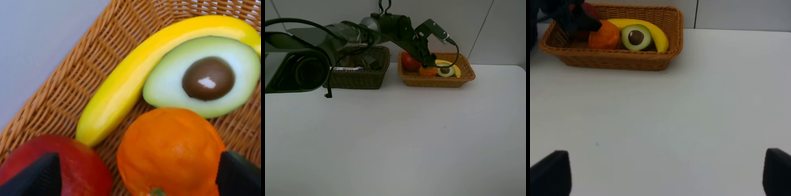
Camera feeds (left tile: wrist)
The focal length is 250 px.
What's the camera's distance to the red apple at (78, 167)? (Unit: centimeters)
The red apple at (78, 167) sits about 14.9 centimeters away.
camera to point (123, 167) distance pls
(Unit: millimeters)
156 millimeters from the camera.
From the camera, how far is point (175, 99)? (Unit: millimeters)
198 millimeters.
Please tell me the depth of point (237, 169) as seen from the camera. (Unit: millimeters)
It's about 102 millimeters away.
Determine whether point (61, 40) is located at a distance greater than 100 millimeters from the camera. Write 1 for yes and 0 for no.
1
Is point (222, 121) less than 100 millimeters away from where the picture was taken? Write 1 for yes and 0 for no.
0
